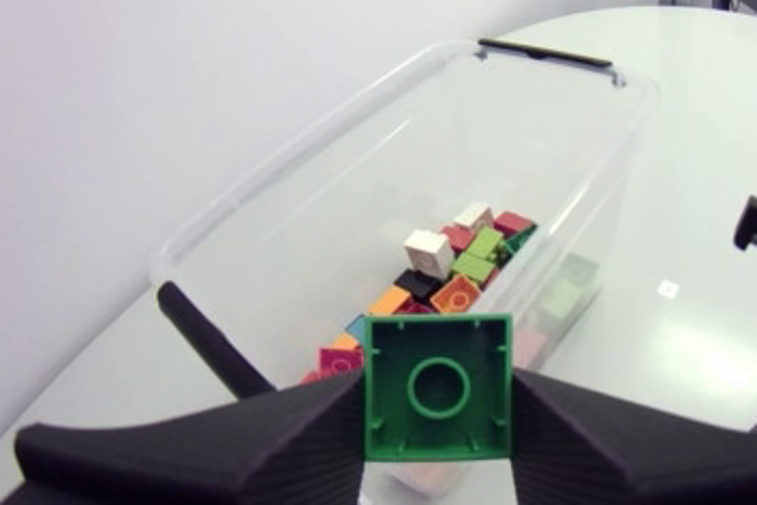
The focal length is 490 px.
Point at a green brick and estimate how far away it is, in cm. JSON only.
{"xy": [441, 392], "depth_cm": 10.1}
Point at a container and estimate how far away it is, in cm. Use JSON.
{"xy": [309, 157], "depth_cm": 29.6}
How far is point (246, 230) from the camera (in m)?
0.28
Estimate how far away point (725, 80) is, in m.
0.57
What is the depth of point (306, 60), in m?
0.57
